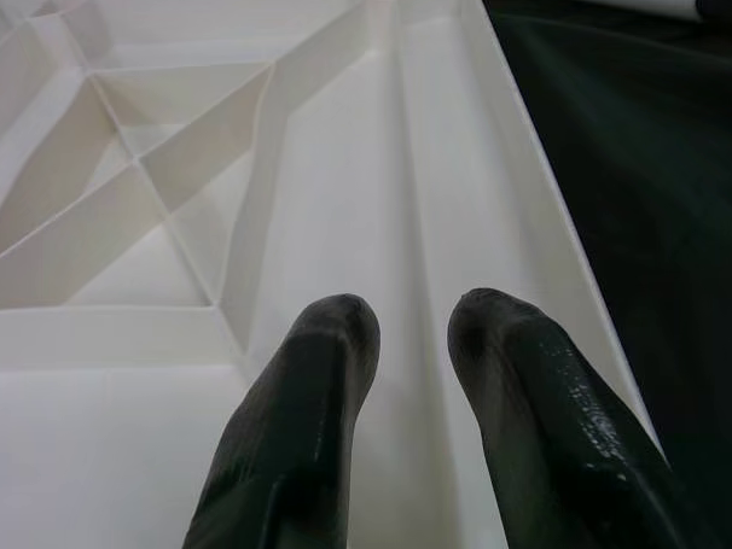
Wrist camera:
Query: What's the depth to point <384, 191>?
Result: Looks like 7.4 inches.
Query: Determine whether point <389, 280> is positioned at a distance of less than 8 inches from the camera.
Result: yes
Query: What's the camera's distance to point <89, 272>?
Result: Depth: 6.5 inches.
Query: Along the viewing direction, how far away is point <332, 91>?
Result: 9.3 inches, roughly.
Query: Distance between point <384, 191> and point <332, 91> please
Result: It comes to 3.0 inches.
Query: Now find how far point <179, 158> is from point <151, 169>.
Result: Roughly 0.4 inches.
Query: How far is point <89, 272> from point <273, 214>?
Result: 2.5 inches
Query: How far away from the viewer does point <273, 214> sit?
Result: Roughly 7.1 inches.
